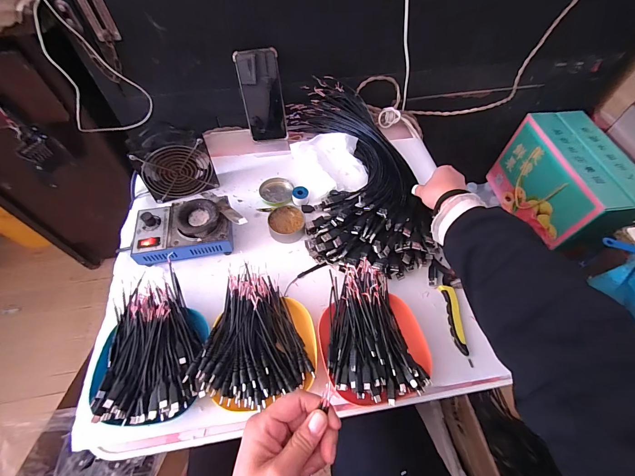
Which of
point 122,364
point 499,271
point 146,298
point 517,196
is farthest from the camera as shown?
point 517,196

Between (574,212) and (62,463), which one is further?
(574,212)

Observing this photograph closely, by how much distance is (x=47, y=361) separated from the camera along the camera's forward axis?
3.156ft

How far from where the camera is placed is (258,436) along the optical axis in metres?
0.248

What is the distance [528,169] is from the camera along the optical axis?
806 millimetres

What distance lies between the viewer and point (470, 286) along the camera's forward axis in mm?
358

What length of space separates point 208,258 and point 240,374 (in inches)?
8.04

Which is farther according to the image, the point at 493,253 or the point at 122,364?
the point at 122,364

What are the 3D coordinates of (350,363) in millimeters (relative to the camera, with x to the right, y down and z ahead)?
(40, 152, 368)

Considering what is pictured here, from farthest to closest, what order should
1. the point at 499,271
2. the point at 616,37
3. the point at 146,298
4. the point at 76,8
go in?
the point at 616,37, the point at 76,8, the point at 146,298, the point at 499,271

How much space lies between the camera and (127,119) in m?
0.636

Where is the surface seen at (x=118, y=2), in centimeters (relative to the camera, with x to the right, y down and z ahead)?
(-31.2, -37.0, 47.9)

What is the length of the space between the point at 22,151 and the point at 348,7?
2.398 ft

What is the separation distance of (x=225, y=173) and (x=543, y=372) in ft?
1.879

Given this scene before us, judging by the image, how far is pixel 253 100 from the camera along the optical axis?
597 millimetres

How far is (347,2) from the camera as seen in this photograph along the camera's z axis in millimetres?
666

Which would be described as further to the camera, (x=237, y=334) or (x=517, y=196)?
(x=517, y=196)

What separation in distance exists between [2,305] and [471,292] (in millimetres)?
1302

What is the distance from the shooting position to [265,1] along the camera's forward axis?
0.622 meters

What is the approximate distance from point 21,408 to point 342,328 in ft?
3.205

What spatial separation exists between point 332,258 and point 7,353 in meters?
1.079

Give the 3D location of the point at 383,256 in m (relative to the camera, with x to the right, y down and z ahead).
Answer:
(0.101, 0.028, 0.470)

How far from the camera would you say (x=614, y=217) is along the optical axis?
2.061ft
